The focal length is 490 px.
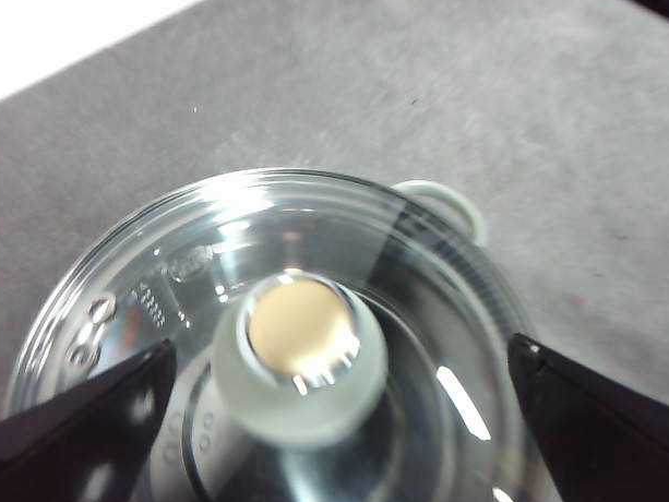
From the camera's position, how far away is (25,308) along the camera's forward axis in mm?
383

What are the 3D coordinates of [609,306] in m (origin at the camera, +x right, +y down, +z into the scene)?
(0.232, 0.047, 0.416)

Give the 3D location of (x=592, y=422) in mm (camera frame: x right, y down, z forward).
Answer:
(50, 34, 96)

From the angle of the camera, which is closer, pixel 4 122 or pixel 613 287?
pixel 613 287

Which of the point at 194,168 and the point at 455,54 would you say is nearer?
the point at 194,168

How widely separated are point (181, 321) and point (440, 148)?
0.317 meters

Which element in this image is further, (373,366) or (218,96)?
(218,96)

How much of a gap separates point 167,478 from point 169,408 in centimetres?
3.9

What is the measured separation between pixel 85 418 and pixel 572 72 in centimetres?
62.2

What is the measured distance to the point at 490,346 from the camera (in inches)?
10.28

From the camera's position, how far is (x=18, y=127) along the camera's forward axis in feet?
1.556

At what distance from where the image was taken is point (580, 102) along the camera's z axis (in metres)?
0.545

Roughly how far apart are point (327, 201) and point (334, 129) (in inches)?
8.95

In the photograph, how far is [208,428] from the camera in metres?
0.310

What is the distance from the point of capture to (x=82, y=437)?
92 millimetres

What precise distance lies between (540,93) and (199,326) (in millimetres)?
454

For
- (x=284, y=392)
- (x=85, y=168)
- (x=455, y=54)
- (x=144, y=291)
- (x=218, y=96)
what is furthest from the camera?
(x=455, y=54)

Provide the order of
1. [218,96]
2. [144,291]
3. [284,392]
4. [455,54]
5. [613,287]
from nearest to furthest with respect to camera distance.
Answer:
1. [284,392]
2. [144,291]
3. [613,287]
4. [218,96]
5. [455,54]

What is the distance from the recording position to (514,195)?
47.1 cm

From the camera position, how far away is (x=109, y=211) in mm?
431

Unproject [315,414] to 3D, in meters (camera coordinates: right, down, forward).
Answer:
(-0.007, 0.064, 0.193)

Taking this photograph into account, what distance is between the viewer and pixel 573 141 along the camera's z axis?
1.684ft

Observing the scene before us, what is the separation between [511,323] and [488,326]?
0.48 inches
